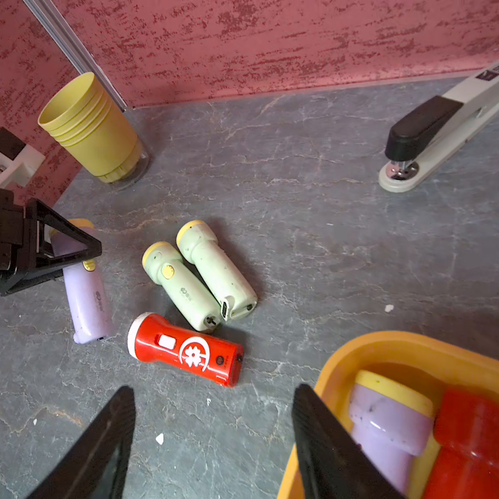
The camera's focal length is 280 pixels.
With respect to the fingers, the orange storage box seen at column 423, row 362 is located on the right.
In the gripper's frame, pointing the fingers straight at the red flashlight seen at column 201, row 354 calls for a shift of 0.008 metres to the left and 0.114 metres down.
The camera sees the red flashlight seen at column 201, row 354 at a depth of 0.261 metres.
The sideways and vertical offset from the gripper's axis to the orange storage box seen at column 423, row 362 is 0.136 metres to the right and 0.055 metres down.
